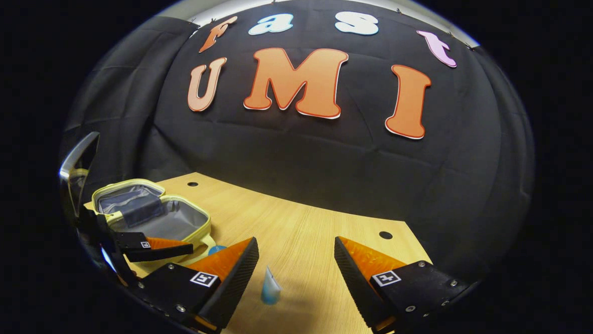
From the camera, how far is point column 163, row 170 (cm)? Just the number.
75.7

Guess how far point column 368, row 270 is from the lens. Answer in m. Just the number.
0.078

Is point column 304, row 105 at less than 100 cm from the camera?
yes

